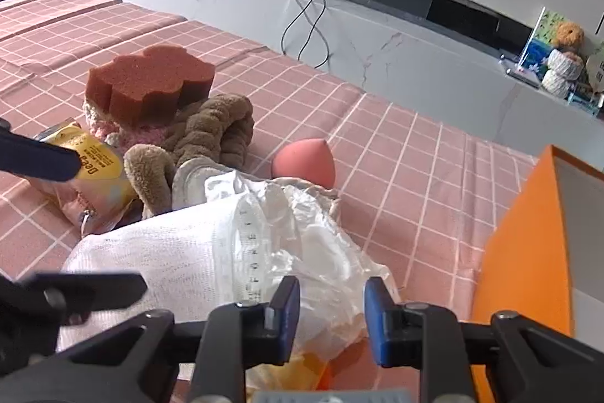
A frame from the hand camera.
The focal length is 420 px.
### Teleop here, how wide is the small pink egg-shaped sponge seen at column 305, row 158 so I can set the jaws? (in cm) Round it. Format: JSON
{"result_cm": 3}

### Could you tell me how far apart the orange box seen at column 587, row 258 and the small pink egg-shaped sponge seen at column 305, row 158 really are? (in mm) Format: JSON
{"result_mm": 263}

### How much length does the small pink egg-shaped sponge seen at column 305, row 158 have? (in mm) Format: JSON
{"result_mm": 48}

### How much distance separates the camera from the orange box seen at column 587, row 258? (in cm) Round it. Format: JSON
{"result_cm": 32}

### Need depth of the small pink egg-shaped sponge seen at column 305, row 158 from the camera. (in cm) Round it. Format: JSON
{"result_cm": 32}

